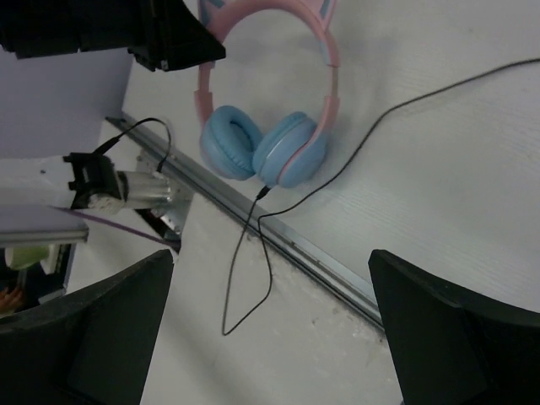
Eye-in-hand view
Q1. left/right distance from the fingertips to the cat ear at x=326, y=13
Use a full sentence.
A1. Compared with the fingertips, the cat ear at x=326, y=13 sits off to the side by 2.1in to the right.

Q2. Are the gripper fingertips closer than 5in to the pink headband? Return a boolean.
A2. False

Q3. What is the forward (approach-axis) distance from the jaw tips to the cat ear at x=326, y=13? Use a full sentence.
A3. The approach-axis offset between the TCP and the cat ear at x=326, y=13 is 9.8in.

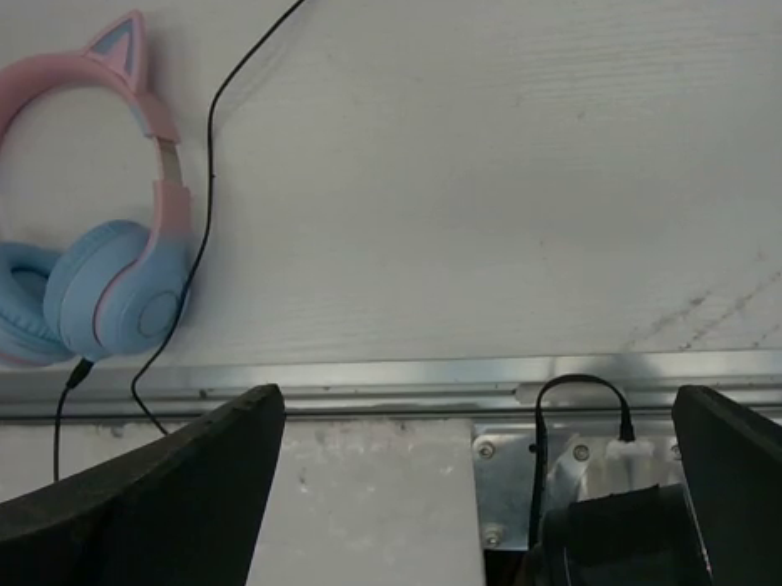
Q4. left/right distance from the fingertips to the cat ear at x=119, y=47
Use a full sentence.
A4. Compared with the fingertips, the cat ear at x=119, y=47 sits off to the side by 8.9in to the left.

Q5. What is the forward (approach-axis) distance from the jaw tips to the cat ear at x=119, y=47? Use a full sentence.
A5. The approach-axis offset between the TCP and the cat ear at x=119, y=47 is 12.3in.

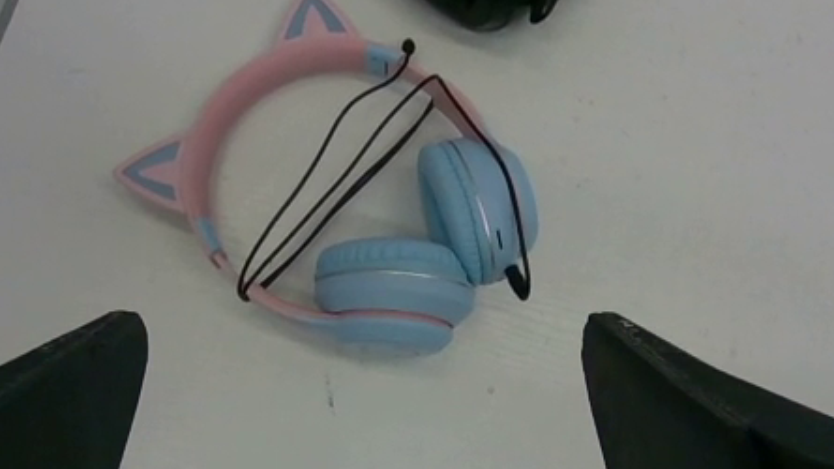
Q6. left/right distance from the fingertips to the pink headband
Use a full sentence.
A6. Compared with the fingertips, the pink headband sits off to the side by 4.8in to the left.

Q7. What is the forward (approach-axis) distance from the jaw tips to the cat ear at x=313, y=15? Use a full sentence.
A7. The approach-axis offset between the TCP and the cat ear at x=313, y=15 is 13.1in.

